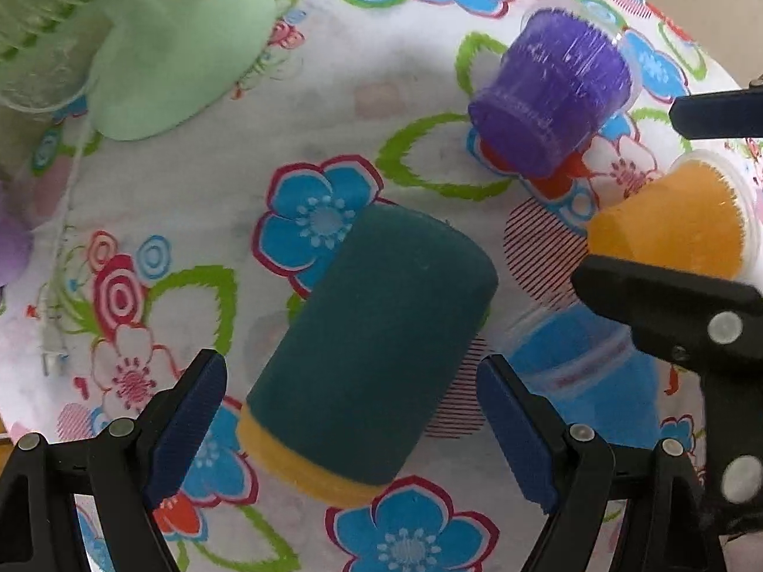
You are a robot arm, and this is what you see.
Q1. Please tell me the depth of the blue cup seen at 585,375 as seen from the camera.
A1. Close to 5.9in.

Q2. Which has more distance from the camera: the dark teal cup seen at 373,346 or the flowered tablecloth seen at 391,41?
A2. The flowered tablecloth, it's more distant.

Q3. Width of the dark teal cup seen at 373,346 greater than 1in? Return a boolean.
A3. true

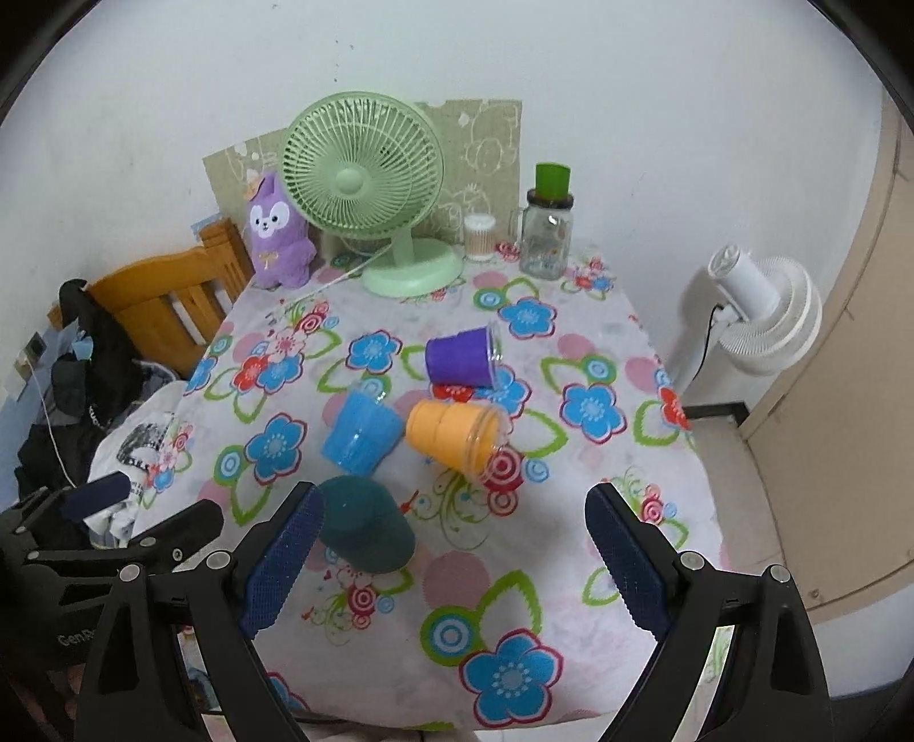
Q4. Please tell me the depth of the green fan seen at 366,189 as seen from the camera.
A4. Close to 14.4in.

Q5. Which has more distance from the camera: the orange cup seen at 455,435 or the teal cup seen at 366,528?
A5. The orange cup, it's more distant.

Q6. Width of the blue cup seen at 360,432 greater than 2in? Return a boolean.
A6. true

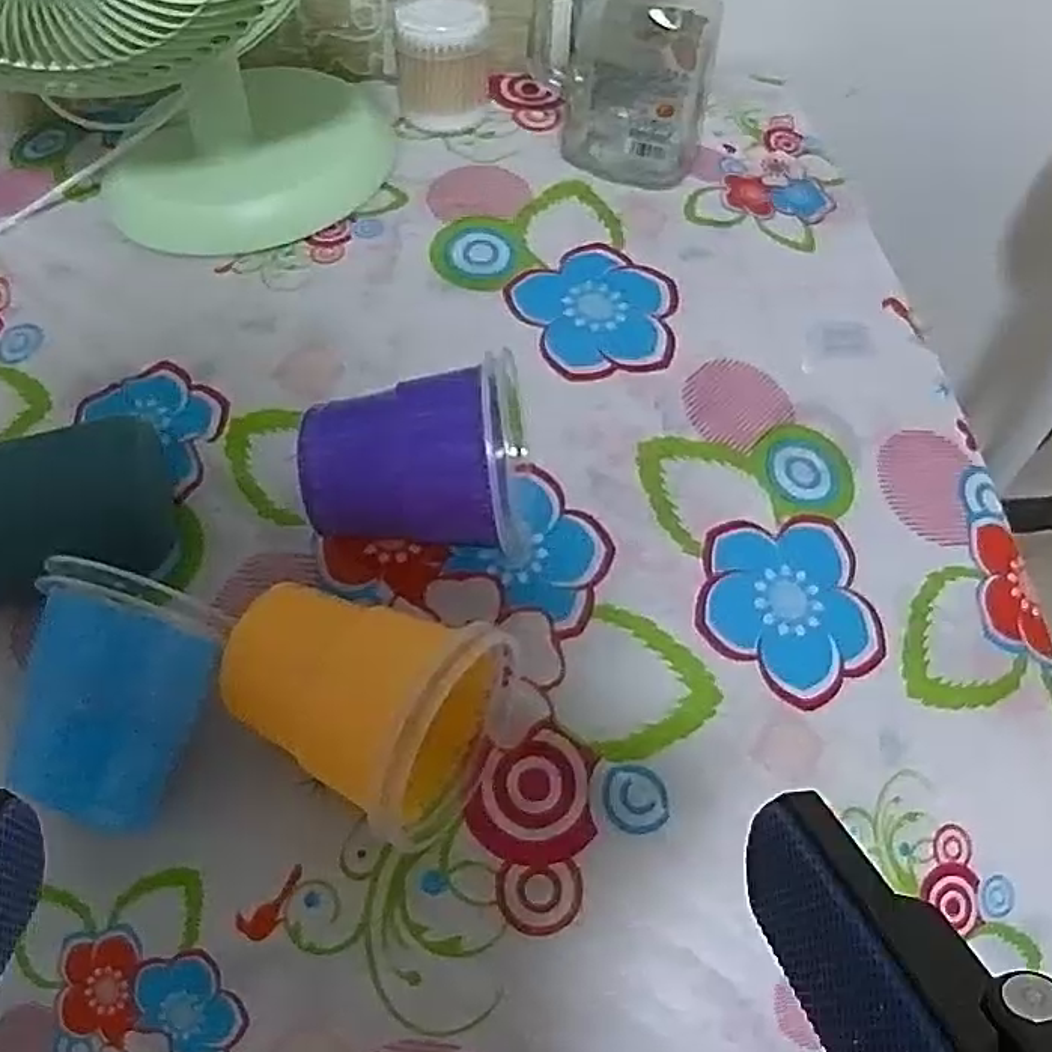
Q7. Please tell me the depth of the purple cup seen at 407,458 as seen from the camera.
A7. Close to 13.0in.

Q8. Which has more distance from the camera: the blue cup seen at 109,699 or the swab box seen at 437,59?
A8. The swab box, it's more distant.

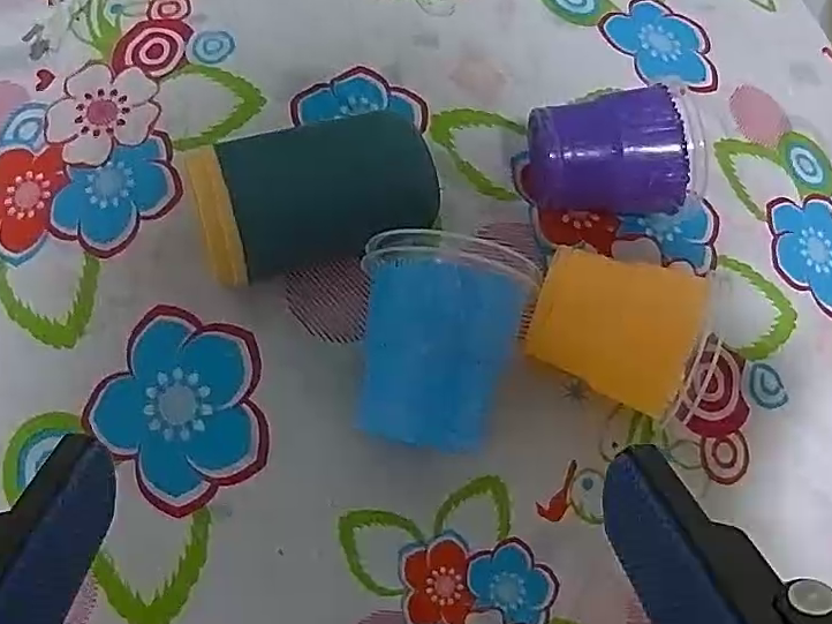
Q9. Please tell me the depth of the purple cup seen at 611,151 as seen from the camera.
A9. Close to 12.9in.

